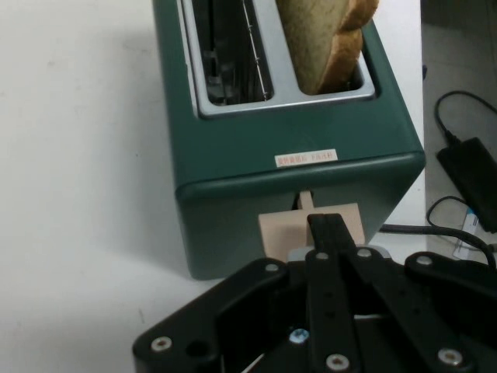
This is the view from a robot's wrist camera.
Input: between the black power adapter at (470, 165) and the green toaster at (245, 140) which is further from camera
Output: The black power adapter
